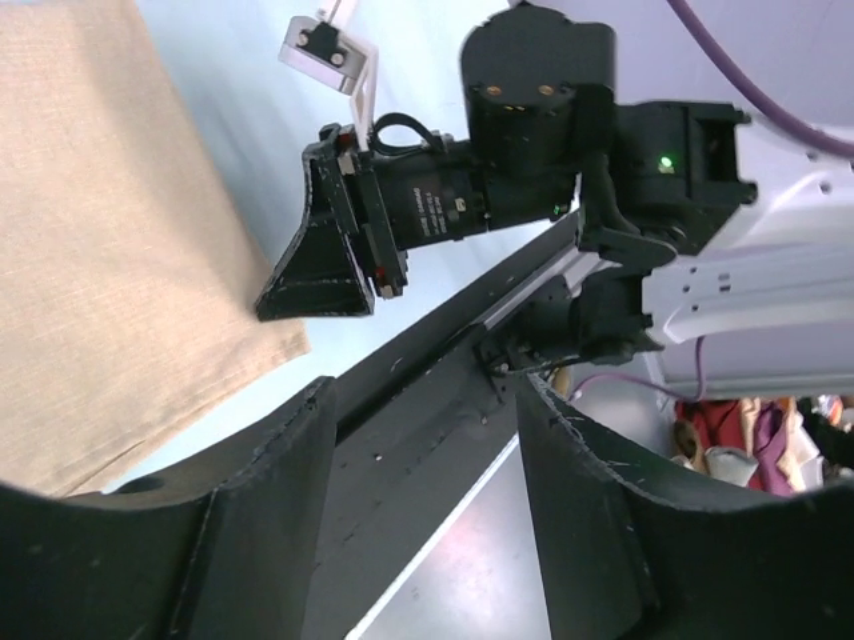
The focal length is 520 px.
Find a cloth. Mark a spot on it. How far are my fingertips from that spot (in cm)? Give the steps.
Where the fingertips would meet: pixel (422, 381), depth ≈ 14.9 cm
Cloth: pixel (135, 272), depth ≈ 30.3 cm
Ahead = object depth - fingertip depth = 30.3 - 14.9 = 15.4 cm
Right of the fingertips ≈ -17.0 cm
Down from the fingertips ≈ -4.5 cm
Distance = √(ahead² + right² + down²) = √(15.4² + (-17.0)² + (-4.5)²) = 23.4 cm
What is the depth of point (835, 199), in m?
0.257
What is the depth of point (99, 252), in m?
0.291
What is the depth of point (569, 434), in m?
0.098
